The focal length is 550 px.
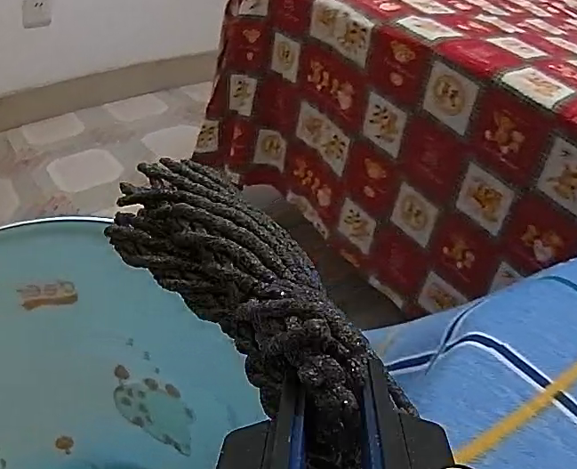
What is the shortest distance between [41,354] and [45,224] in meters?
0.097

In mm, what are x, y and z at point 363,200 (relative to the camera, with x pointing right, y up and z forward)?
(121, 55, 891)

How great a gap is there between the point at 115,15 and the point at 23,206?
28.22 inches

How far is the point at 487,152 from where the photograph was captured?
0.670 metres

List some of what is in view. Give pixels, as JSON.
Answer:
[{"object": "dark grey foam net sleeve", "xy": [236, 266]}]

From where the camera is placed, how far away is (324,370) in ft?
0.355

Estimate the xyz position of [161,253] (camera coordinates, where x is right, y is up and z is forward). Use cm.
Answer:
(-3.8, -0.5, 16.2)

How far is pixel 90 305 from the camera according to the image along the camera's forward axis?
1.072 ft

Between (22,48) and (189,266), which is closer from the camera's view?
(189,266)

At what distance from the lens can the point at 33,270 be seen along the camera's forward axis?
0.995ft

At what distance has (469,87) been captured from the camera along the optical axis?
2.159 feet

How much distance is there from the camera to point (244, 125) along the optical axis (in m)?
1.060

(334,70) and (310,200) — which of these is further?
(310,200)

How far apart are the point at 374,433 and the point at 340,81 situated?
2.656 ft

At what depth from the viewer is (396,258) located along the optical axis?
0.870 meters

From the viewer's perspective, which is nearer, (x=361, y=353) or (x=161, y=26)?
(x=361, y=353)

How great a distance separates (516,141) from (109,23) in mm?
1414

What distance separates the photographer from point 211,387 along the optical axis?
31.8cm
